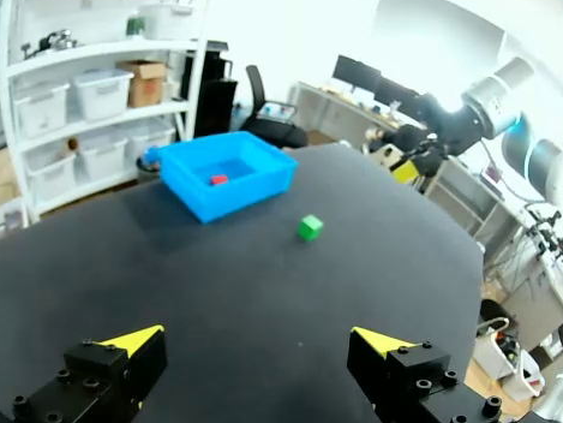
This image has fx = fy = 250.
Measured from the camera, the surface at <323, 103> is 313 centimeters away.
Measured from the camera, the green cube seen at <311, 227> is 43 centimeters away.
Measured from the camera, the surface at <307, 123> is 320 centimeters away.
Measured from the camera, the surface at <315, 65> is 278 centimeters away.
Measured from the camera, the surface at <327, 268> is 41 centimeters away.
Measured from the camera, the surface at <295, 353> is 27 centimeters away.
